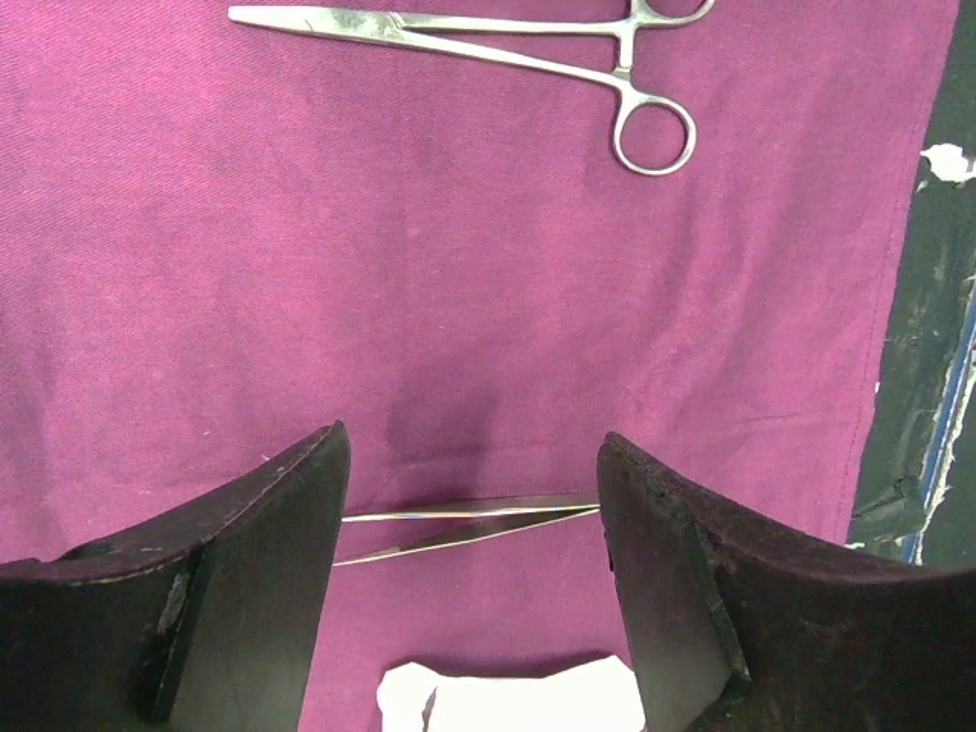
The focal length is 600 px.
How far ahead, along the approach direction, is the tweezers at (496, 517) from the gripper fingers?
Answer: ~17 mm
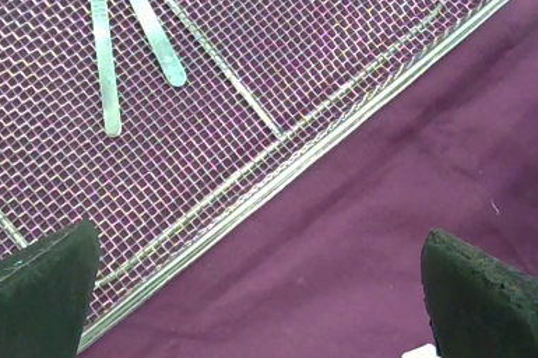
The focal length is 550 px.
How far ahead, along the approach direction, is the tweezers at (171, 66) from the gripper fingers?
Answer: ~168 mm
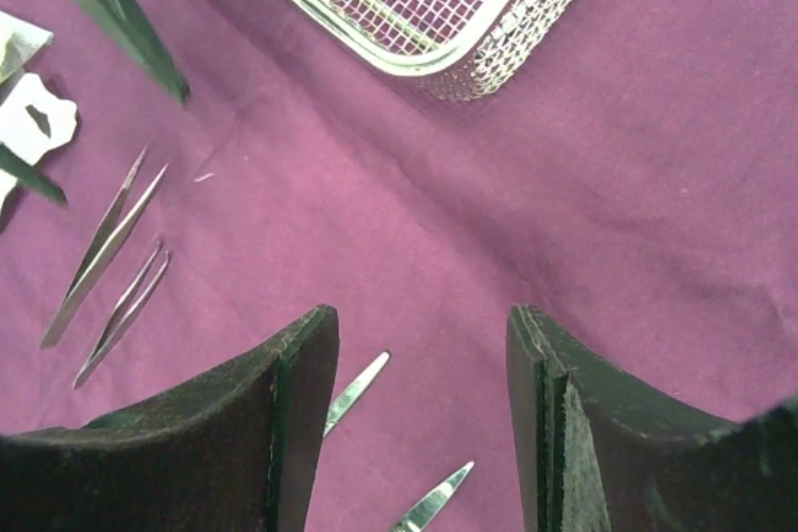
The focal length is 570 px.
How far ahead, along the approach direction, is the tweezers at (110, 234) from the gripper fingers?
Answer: ~121 mm
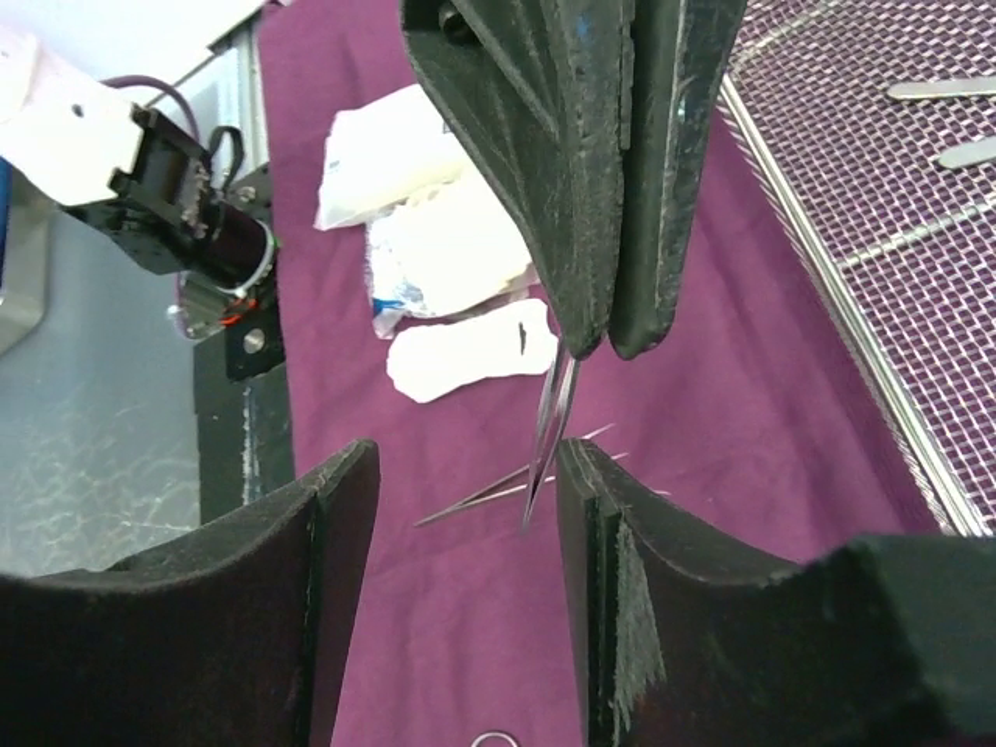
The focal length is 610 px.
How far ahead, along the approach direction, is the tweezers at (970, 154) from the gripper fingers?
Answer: ~175 mm
